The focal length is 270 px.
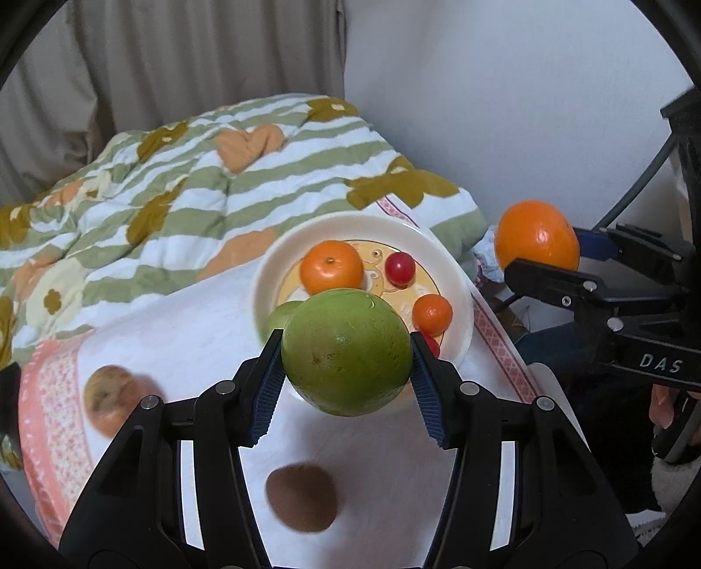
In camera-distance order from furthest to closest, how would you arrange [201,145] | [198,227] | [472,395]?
[201,145] > [198,227] > [472,395]

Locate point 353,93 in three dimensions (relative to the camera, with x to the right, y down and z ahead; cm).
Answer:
(2.0, -79.4, 104.6)

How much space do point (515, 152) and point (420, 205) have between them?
34.6 cm

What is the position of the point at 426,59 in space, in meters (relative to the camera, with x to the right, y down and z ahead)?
(0.239, -0.645, 0.625)

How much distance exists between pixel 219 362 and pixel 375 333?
194mm

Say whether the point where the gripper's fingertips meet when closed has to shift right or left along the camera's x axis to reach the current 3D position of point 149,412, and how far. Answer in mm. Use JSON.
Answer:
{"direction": "left", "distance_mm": 58}

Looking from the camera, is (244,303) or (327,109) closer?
(244,303)

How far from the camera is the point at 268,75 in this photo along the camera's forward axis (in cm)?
99.7

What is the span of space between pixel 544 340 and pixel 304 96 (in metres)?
1.204

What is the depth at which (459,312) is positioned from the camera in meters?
0.235

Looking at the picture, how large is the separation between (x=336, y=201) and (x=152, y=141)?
829mm

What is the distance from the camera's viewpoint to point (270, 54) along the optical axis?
2.982 feet

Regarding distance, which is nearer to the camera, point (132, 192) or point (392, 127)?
point (132, 192)

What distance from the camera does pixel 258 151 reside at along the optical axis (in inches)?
27.34

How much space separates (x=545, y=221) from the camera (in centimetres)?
11.5

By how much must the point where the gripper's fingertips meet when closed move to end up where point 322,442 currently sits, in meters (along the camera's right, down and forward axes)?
(-0.022, 0.109, 0.057)

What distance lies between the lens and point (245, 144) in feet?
2.236

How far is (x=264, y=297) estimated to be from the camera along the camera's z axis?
0.773ft

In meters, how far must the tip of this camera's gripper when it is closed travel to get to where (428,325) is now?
0.115

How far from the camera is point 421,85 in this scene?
703 mm

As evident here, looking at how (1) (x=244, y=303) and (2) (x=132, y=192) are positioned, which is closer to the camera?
(1) (x=244, y=303)

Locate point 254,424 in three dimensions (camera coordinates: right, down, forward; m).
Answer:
(-0.026, 0.044, 0.063)

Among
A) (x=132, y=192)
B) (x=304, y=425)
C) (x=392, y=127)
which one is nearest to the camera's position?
(x=304, y=425)

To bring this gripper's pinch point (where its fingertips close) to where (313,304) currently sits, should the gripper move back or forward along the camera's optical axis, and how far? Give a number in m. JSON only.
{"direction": "back", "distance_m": 0.037}

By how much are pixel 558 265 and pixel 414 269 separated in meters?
0.157

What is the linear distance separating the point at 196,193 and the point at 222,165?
12.6 cm

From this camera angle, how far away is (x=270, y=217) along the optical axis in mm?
536
